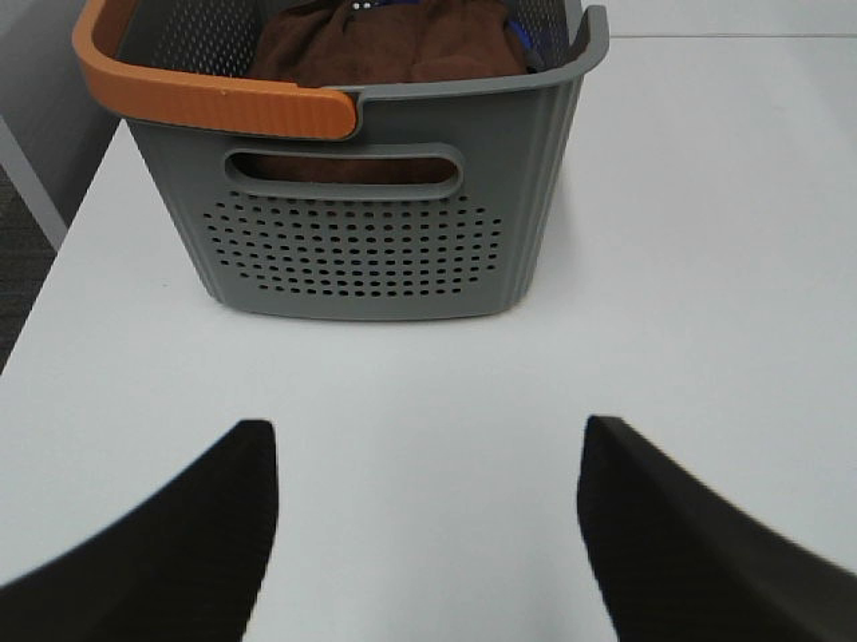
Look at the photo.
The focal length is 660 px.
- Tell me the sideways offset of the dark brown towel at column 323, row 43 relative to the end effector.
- 2.7 in left
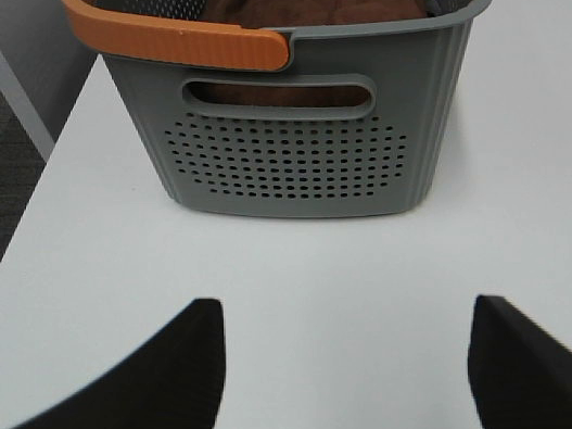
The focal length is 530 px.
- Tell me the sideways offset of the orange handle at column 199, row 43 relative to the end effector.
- 3.1 in left
